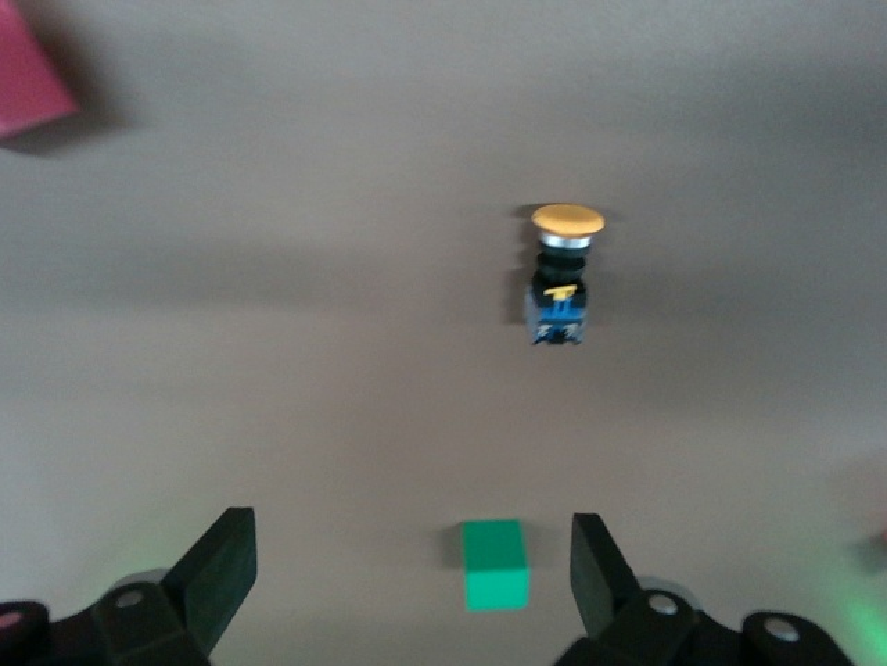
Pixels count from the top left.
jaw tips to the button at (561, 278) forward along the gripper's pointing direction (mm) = 153
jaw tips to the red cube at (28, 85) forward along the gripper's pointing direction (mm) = 95
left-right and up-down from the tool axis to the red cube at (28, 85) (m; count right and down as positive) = -0.182, -0.171
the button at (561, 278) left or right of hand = right
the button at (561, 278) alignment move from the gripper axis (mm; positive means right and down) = 76, -84
